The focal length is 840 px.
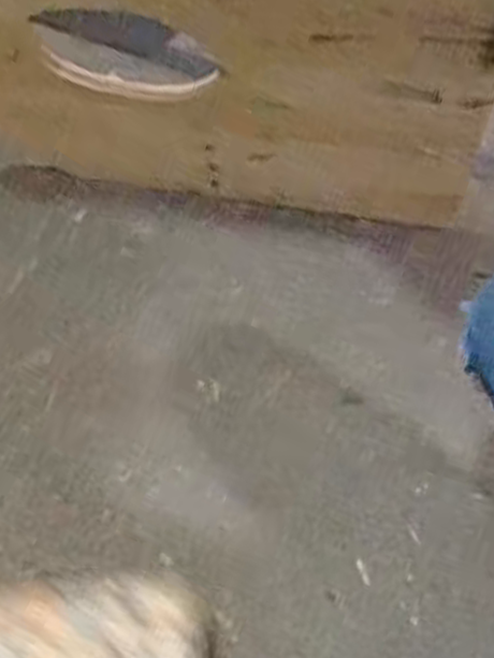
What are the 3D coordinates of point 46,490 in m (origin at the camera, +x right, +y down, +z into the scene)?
(-0.195, 0.158, 0.808)

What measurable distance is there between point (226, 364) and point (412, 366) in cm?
19.6

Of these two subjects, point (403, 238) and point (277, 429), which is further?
point (403, 238)

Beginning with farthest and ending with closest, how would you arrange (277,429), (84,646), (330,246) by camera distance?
(330,246), (277,429), (84,646)

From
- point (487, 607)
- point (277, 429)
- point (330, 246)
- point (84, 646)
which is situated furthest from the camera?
point (330, 246)

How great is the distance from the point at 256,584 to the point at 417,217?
0.45 m

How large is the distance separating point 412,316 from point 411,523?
0.24 m

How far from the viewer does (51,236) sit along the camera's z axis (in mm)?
998

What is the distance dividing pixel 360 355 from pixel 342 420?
0.08 m

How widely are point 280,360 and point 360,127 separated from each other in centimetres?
24.6

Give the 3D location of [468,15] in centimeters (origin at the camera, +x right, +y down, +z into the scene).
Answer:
(15.5, -21.7, 61.4)

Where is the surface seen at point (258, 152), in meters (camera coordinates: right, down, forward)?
(0.011, -0.180, 0.891)

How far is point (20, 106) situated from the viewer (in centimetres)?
89.0

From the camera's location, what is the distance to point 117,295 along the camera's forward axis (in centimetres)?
93.7

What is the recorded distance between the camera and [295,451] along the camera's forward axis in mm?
836

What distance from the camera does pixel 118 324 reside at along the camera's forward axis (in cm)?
91.6

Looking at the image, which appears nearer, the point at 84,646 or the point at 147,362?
the point at 84,646

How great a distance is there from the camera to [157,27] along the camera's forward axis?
0.72 meters

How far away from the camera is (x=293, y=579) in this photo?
0.76 metres

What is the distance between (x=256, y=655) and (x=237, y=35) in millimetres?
521

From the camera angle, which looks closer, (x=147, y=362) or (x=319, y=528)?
(x=319, y=528)

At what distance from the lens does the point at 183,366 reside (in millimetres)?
883

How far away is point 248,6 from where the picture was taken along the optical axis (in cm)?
66.3
